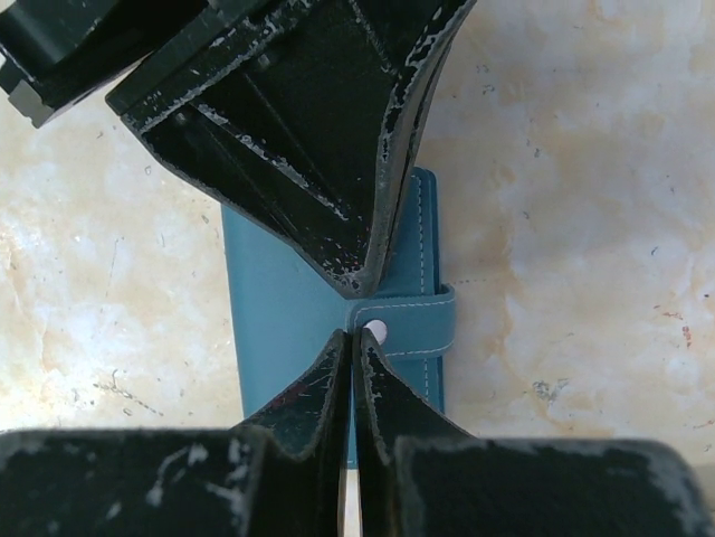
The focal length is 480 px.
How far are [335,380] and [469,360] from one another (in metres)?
0.10

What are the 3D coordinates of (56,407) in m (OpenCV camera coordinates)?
(-0.131, 0.061, 0.210)

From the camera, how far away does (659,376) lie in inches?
7.05

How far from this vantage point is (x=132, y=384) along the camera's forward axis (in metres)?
0.20

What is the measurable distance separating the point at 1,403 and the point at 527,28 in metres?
0.26

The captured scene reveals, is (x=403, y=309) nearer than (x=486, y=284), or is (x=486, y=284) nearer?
(x=403, y=309)

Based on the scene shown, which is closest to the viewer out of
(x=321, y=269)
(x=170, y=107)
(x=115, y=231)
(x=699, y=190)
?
(x=170, y=107)

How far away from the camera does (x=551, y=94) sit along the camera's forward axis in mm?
166

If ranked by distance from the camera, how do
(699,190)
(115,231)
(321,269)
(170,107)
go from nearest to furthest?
(170,107)
(321,269)
(699,190)
(115,231)

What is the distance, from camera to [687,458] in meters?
0.18

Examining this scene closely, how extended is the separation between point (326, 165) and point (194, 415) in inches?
5.44

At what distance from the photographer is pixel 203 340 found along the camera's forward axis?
0.646ft

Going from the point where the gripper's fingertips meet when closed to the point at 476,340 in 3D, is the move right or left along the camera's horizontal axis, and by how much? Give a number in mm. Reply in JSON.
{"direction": "right", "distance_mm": 47}

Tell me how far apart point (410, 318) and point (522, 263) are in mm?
52

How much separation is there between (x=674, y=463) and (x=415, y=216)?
0.13 m

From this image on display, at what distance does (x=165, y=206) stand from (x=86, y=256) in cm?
4.1

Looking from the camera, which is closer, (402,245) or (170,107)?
(170,107)

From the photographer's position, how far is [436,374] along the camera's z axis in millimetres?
163

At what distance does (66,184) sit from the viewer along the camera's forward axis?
191 millimetres

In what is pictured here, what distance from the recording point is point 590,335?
0.587 ft

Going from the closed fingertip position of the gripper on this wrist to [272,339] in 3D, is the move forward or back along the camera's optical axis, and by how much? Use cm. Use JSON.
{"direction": "forward", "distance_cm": 2.2}

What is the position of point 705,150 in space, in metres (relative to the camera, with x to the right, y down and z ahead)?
(0.120, -0.041, 0.163)

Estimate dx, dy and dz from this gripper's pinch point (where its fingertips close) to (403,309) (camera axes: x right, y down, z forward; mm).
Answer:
(16, -8, 6)

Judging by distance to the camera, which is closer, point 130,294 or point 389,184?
point 389,184

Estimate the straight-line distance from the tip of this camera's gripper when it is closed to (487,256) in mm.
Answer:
63

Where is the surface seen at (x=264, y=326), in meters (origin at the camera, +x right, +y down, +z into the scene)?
(-0.033, 0.020, 0.171)

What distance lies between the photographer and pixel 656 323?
0.18 metres
